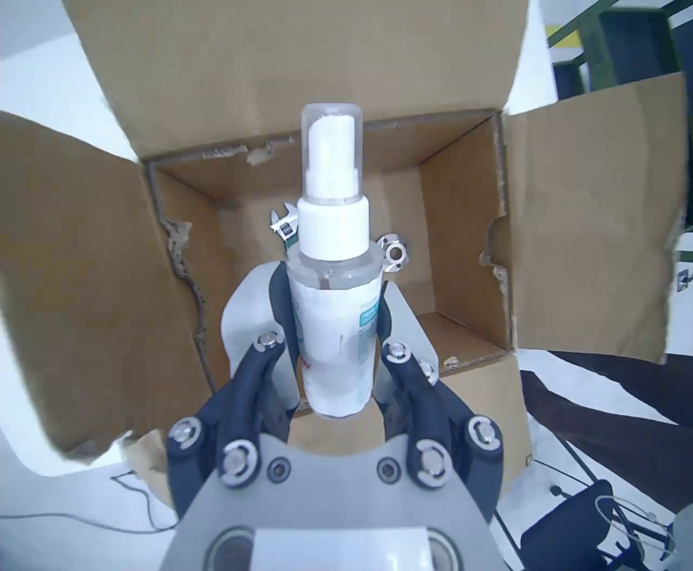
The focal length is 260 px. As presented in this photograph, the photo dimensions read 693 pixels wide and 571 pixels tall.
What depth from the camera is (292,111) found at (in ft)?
0.603

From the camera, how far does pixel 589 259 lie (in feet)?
0.712

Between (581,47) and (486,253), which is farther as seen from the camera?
(581,47)

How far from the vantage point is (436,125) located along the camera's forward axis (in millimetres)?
226

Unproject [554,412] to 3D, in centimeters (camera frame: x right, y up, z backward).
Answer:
(75.5, -43.6, -85.6)

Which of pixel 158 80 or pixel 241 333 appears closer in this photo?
pixel 241 333

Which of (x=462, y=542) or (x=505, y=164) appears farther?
(x=505, y=164)

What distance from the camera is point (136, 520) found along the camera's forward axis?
1025mm

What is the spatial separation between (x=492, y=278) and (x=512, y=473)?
21.0cm

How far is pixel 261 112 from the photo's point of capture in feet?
0.580

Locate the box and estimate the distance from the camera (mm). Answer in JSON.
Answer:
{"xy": [460, 217], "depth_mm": 305}

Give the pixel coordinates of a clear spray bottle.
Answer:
[332, 217]

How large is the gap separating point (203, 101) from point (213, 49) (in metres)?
0.029

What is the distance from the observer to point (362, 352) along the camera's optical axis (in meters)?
0.121

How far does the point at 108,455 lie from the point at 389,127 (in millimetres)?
573

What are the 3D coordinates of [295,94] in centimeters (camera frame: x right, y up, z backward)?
(-3.0, 13.6, -17.7)

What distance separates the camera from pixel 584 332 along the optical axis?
23.2cm

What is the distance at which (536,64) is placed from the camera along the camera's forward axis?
1.233ft

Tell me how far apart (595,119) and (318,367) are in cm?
27.8
